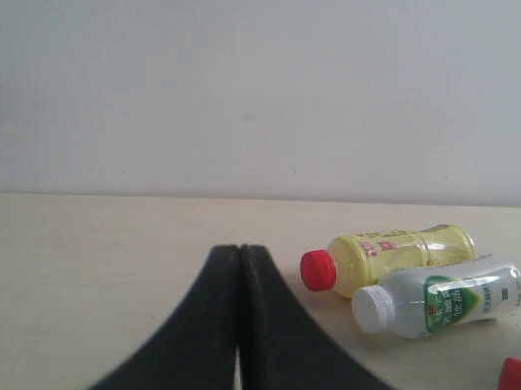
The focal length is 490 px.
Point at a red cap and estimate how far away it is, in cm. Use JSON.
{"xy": [319, 271], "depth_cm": 48.9}
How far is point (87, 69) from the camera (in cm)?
63.8
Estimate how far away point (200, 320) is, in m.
0.08
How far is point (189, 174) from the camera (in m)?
0.71
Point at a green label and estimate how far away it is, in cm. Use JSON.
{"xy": [443, 296], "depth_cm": 44.4}
